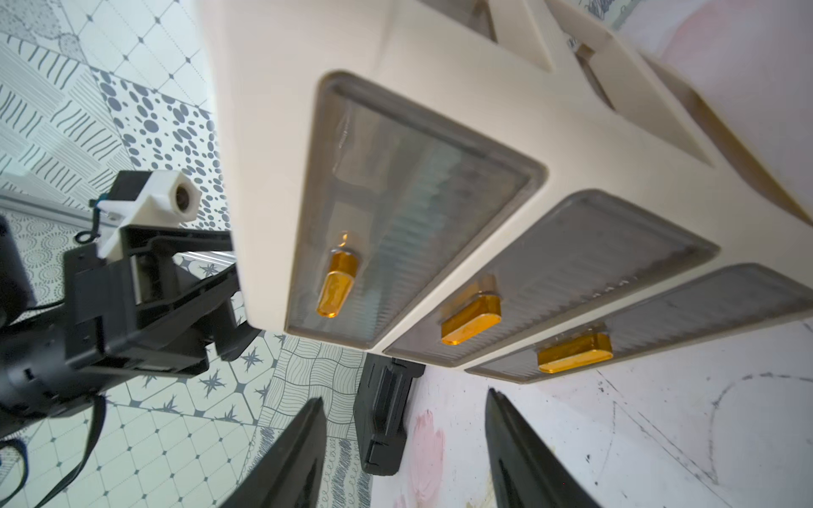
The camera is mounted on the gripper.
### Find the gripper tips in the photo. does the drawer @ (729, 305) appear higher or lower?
higher

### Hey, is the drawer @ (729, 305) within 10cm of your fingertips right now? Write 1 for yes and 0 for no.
0

